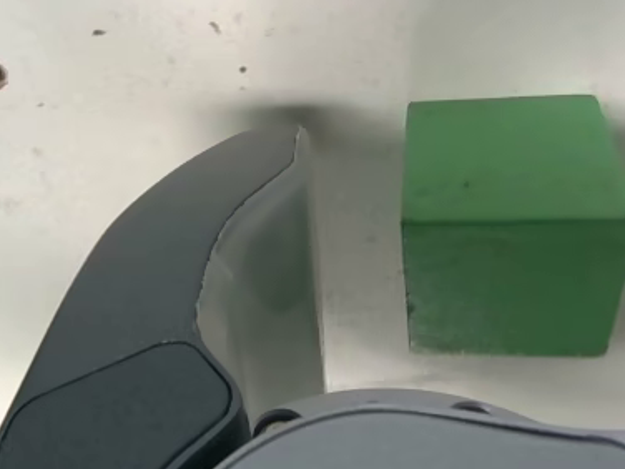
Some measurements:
Question: Depth to the spot at pixel (206, 5), please. In cm, please. Tell me briefly.
Answer: I'd estimate 13.5 cm.

Question: Say which is nearer to the lens: the spot at pixel (423, 117) or the green cube seen at (517, 222). Tell me briefly.
Answer: The green cube seen at (517, 222).

Question: Give me the range from the camera to the spot at pixel (414, 222). In cm, please. Tell me briefly.
Answer: The camera is 11.6 cm from the spot at pixel (414, 222).

Question: So how far is the green cube seen at (517, 222) from the spot at pixel (423, 117) in cm? Tell me briefly.
Answer: Straight line: 3.7 cm.

Question: Depth estimate for the spot at pixel (624, 103), please. In cm, please. Tell me briefly.
Answer: Maybe 13.8 cm.

